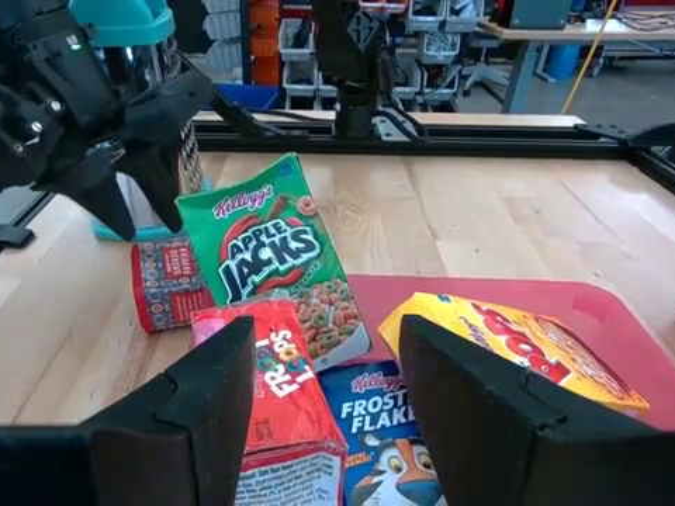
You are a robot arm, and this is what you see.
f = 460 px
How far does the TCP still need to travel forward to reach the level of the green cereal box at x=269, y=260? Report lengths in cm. 13.8 centimeters.
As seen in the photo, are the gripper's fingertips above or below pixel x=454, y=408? Above.
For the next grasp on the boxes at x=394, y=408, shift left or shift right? Right.
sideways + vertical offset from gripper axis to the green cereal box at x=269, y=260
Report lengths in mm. 18 millimeters to the left and 35 millimeters down.
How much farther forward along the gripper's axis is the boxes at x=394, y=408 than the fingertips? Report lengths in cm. 10.3 centimeters.
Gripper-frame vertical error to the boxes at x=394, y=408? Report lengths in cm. 10.5 centimeters down.
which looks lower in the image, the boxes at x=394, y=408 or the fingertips The boxes at x=394, y=408.
